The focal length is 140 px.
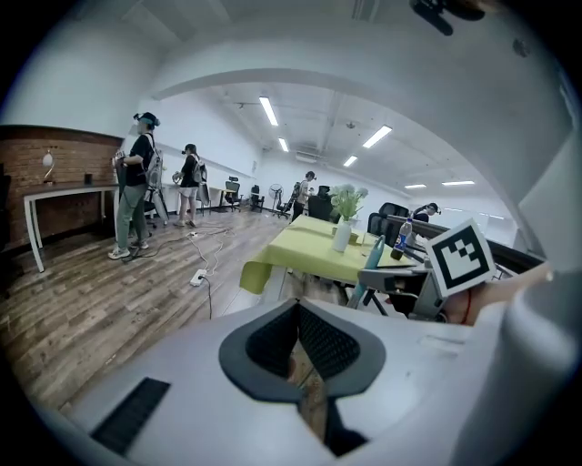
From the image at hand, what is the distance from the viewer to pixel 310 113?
352.6cm

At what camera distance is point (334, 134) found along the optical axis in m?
4.62

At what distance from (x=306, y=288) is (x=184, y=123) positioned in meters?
4.18

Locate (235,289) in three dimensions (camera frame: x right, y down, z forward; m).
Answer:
(-0.588, 0.575, 1.249)

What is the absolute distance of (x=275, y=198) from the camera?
686.5 cm

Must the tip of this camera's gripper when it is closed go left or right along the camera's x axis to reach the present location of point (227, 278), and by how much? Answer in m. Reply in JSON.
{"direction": "left", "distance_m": 0.734}

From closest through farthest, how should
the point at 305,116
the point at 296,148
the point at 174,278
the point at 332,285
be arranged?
the point at 174,278, the point at 332,285, the point at 305,116, the point at 296,148

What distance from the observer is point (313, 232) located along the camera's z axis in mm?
783

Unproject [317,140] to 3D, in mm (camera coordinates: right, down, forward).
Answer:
(1029, -4026, 5375)

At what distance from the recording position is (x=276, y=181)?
6818 mm

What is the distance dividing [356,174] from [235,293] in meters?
7.05

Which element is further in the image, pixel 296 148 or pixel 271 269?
pixel 296 148

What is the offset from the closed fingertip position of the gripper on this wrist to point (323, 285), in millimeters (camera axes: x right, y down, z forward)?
(372, 648, 1617)

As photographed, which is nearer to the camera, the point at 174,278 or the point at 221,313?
the point at 221,313

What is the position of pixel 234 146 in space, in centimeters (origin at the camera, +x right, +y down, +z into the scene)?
(-223.5, -316.5, 441.1)

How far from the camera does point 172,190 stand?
256.1cm

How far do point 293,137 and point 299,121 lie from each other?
4.976 ft

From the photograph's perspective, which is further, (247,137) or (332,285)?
(247,137)

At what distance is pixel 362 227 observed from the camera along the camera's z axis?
632.4 cm

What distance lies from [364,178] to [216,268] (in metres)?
7.04

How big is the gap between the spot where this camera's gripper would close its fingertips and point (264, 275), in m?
0.39

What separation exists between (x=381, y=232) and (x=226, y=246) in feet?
7.47

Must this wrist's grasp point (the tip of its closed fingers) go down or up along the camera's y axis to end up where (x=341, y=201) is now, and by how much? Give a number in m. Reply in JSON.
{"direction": "up", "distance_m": 0.184}

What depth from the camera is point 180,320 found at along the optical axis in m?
0.73

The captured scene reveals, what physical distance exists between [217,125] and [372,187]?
22.384 ft

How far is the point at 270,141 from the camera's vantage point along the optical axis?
243.22 inches

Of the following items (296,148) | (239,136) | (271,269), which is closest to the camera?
(271,269)
